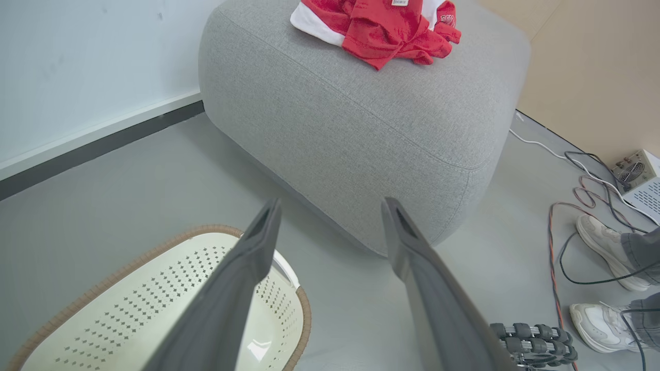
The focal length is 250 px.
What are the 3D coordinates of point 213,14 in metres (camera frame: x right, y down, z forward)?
(-0.199, -0.300, 0.396)

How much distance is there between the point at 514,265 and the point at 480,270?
0.125 metres

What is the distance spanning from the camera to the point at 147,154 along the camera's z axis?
0.549 meters

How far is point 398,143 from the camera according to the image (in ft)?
1.119

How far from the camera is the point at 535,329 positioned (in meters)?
0.351

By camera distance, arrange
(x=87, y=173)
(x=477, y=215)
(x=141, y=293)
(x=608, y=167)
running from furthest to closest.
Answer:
(x=608, y=167) → (x=477, y=215) → (x=87, y=173) → (x=141, y=293)

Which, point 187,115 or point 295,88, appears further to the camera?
point 187,115

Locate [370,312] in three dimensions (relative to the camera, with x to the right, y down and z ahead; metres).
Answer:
(0.076, 0.239, 0.504)

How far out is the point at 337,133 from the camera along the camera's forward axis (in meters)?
0.363

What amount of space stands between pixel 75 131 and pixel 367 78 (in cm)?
55.5

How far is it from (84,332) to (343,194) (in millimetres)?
379

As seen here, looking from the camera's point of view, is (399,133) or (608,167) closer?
(399,133)

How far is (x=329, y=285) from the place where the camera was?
1.678ft

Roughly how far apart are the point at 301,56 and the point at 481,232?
657 mm

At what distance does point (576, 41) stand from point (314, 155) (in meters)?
1.404

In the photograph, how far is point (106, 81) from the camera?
17.39 inches

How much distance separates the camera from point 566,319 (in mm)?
592

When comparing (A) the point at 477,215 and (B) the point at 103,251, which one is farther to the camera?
(A) the point at 477,215

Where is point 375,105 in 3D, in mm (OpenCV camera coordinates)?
(59, -125, 345)

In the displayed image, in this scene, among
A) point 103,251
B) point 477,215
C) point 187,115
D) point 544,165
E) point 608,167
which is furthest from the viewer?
point 608,167

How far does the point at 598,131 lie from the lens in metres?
1.150

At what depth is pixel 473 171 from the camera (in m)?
0.345

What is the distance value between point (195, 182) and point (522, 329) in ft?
2.161
